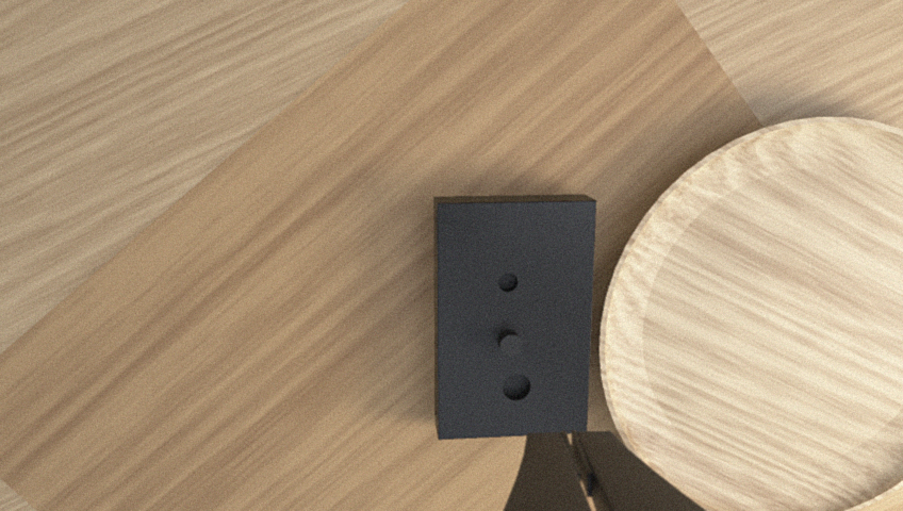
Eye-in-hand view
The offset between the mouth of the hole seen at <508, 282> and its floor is 6 mm.
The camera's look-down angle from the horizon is 76 degrees.
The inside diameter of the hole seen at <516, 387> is 14 mm.
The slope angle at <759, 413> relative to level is 0 degrees.
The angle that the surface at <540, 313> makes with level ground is 0 degrees.
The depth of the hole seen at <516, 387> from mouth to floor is 6 mm.
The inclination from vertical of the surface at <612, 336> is 61 degrees.
